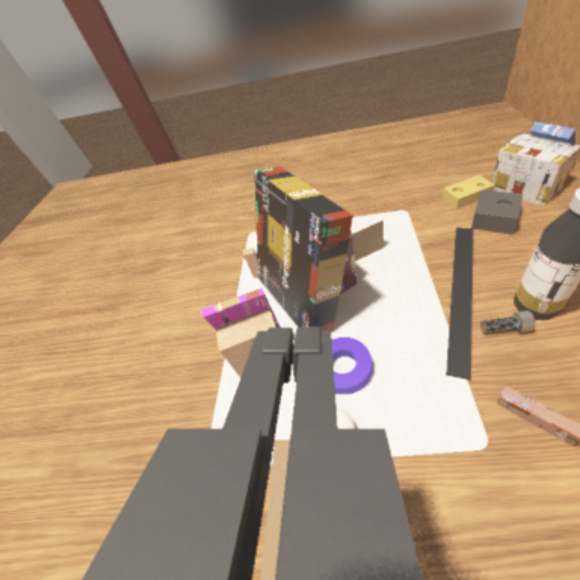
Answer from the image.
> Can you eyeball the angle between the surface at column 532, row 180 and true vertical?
Roughly 0 deg.
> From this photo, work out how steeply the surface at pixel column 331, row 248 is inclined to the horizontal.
Roughly 90 deg.
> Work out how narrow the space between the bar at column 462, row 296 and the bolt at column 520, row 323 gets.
Roughly 1 centimetre.
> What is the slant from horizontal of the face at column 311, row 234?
Roughly 72 deg.
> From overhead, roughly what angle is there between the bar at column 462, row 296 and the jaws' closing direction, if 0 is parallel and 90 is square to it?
Roughly 73 deg.
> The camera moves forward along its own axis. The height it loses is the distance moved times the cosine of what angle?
Roughly 44 deg.
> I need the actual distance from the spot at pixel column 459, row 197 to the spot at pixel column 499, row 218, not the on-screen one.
Roughly 8 centimetres.
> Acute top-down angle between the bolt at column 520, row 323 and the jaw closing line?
Roughly 3 deg.
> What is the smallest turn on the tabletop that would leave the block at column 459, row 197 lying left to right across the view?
Roughly 17 deg.
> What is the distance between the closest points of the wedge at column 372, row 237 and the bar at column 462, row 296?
Roughly 11 centimetres.
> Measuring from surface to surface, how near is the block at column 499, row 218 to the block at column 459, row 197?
Roughly 1 centimetre.
